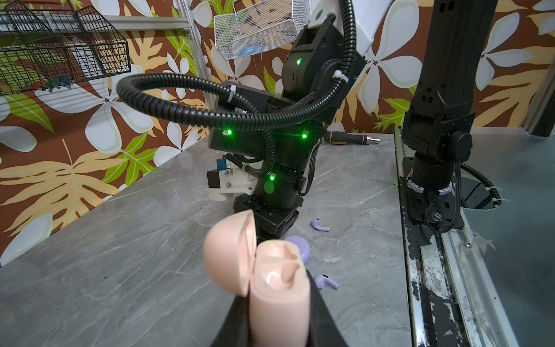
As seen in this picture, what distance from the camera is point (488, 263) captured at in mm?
259

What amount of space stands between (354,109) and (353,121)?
0.040m

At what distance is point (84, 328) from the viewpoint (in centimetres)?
27.1

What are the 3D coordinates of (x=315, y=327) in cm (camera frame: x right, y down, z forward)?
(1.3, 4.9, 6.5)

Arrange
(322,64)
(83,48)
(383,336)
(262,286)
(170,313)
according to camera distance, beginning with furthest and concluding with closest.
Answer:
1. (83,48)
2. (170,313)
3. (383,336)
4. (322,64)
5. (262,286)

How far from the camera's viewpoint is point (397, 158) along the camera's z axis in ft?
1.589

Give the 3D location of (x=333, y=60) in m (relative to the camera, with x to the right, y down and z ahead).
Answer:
(0.053, -0.096, 0.180)

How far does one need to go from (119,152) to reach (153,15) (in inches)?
17.20

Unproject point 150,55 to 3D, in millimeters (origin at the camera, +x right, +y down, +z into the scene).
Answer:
(-416, -358, 645)

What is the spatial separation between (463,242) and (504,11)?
0.492 meters

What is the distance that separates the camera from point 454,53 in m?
0.227

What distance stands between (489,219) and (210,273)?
17.31 inches

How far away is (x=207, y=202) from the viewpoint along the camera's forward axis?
0.460m

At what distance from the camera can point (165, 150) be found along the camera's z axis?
723mm

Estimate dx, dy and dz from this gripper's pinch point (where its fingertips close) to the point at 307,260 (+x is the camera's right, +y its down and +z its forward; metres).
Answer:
(0.048, 0.075, 0.200)

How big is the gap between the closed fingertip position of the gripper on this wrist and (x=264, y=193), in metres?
0.147

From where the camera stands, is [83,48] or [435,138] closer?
[435,138]

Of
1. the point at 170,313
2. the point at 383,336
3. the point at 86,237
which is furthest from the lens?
the point at 86,237

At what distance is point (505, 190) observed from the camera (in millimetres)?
351

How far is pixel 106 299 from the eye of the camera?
0.302 metres

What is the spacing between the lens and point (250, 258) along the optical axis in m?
0.074

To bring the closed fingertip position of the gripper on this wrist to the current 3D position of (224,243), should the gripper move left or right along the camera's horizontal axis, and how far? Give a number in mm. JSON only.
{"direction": "left", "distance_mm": 18}

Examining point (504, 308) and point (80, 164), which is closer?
point (504, 308)

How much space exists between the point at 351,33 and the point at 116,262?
48.4 cm

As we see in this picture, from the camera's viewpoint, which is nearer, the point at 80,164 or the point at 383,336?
the point at 383,336

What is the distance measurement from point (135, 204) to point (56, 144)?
0.224 metres

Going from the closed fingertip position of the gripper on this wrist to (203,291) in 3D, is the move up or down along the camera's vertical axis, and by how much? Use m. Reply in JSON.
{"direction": "down", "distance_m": 0.116}
